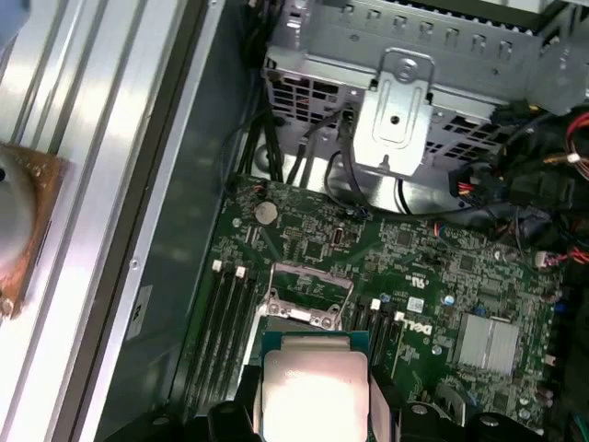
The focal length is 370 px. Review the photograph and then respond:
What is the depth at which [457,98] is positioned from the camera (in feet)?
0.820

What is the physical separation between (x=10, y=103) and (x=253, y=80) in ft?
0.816

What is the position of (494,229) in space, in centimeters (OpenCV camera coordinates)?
(17.5, 0.4, 31.7)

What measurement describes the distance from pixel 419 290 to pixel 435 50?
0.190 metres

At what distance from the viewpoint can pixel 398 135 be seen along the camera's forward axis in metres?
0.246

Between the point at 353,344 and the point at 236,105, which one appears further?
the point at 236,105

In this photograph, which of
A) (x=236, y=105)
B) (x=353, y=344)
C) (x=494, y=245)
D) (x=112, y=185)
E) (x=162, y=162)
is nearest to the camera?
(x=353, y=344)

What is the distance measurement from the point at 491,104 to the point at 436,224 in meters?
0.101

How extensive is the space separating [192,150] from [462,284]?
0.249 meters

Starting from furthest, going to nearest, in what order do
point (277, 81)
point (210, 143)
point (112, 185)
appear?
point (112, 185) → point (277, 81) → point (210, 143)

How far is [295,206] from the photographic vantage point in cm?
32.5

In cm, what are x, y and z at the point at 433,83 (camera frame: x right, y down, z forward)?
(9.5, -9.8, 24.9)

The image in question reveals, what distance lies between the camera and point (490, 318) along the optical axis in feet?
1.004

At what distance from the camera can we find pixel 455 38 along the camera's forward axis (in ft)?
0.827

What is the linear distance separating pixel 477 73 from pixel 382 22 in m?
0.075

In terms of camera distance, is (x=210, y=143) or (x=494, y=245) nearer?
(x=210, y=143)

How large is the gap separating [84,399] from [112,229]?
0.215 metres

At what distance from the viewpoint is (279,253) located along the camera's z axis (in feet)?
1.052

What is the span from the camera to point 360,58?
0.826 ft

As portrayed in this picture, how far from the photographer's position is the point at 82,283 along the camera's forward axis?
340 mm

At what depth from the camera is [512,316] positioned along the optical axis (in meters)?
0.311

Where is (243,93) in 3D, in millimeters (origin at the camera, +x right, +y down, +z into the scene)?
(-43, -112, 308)

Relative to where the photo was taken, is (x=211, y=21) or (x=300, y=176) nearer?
(x=211, y=21)
